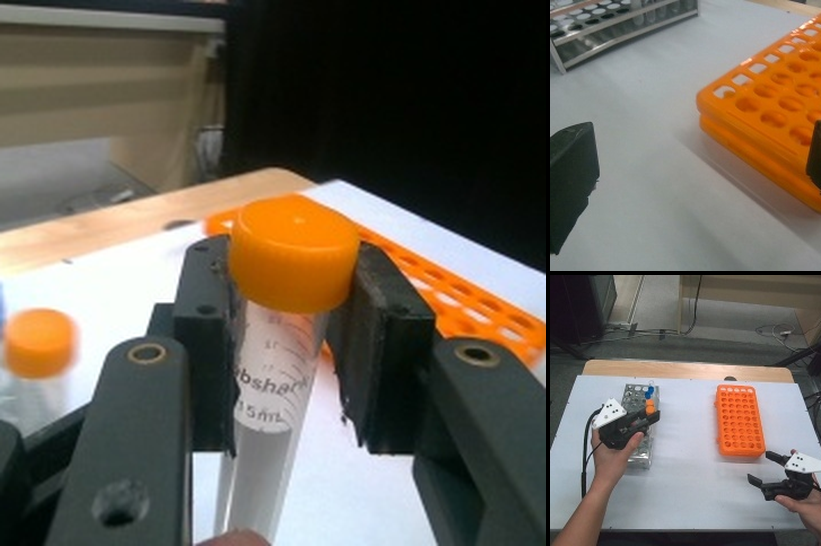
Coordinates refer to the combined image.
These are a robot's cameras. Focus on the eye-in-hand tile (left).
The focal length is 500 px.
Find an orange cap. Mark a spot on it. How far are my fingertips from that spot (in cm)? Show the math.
Where the fingertips would meet: at (273, 279), depth: about 11.2 cm
Orange cap: at (294, 255), depth: about 8.1 cm
Forward = object depth - fingertip depth = 8.1 - 11.2 = -3.1 cm
Right of the fingertips: about 0.1 cm
Down from the fingertips: about -0.4 cm
Distance = sqrt(forward^2 + right^2 + down^2) = sqrt((-3.1)^2 + 0.1^2 + (-0.4)^2) = 3.1 cm
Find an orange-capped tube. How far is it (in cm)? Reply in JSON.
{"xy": [42, 342], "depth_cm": 13.9}
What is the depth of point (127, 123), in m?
1.745
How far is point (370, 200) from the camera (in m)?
0.617
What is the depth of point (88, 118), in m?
1.643
